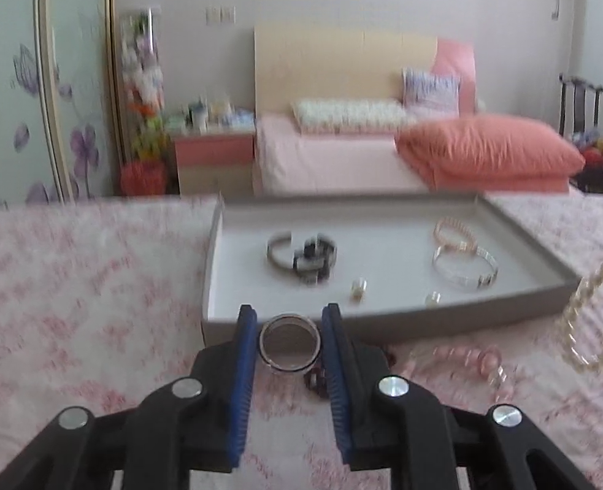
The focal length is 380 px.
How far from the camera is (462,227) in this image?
41.7 centimetres

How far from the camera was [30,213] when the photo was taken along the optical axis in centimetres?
43.5

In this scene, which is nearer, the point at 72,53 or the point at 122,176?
the point at 72,53

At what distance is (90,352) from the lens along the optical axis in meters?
0.241

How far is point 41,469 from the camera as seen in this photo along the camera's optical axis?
0.047 m

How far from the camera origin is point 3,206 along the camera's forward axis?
0.979 metres

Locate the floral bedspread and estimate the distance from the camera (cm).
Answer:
(16, 327), 24.9 cm

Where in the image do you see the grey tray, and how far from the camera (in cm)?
(531, 309), 27.4 cm

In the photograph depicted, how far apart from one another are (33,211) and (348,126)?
1.621 m

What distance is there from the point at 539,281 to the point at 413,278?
0.140 metres

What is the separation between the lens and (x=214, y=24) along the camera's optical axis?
190.9 centimetres

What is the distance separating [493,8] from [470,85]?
26.26 inches

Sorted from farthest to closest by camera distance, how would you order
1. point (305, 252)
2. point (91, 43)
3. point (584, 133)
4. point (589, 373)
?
1. point (584, 133)
2. point (91, 43)
3. point (305, 252)
4. point (589, 373)

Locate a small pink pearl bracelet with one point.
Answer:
[453, 234]

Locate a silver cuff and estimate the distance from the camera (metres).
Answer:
(281,248), 0.375 metres

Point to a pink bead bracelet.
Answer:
(467, 360)

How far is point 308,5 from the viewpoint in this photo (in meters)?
1.933

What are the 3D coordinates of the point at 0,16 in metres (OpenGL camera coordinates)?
(-1.019, 0.759, -0.787)

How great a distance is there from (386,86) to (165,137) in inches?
53.92

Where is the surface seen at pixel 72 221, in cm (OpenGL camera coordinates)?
(-29.2, 2.7, -41.9)

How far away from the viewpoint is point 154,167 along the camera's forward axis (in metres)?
1.960

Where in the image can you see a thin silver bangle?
(465, 268)

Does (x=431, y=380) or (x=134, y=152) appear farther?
(x=134, y=152)
